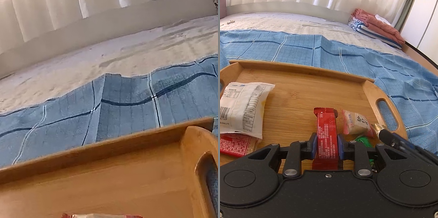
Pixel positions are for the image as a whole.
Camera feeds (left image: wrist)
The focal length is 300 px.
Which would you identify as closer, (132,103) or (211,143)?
(211,143)

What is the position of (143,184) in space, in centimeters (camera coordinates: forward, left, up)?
(26.4, -3.0, -6.6)

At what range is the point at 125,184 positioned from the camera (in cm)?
27.3

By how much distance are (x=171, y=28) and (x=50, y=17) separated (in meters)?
0.621

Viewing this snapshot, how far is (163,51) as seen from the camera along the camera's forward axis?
2.859ft

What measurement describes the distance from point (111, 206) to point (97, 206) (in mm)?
14

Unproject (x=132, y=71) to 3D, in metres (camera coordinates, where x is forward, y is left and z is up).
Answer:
(0.748, -0.055, 0.091)

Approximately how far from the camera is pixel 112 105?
0.469 m

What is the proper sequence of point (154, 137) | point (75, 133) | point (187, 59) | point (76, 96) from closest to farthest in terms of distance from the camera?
point (154, 137), point (75, 133), point (76, 96), point (187, 59)

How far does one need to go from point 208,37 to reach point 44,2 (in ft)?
3.112

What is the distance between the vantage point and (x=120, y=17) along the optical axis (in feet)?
4.914

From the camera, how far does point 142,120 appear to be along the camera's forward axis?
41.8cm

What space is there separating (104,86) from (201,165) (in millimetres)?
287

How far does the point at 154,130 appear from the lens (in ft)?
1.057

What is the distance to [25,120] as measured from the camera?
564mm

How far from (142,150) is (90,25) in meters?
1.300

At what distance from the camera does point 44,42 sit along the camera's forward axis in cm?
158.1

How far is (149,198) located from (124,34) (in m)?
1.362

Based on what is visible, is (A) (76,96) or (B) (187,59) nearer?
(A) (76,96)

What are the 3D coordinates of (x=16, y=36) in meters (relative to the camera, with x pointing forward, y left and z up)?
(1.573, 0.499, 0.396)

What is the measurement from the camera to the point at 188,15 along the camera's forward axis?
146.2 cm

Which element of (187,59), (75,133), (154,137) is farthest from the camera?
(187,59)

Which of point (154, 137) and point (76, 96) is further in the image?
point (76, 96)
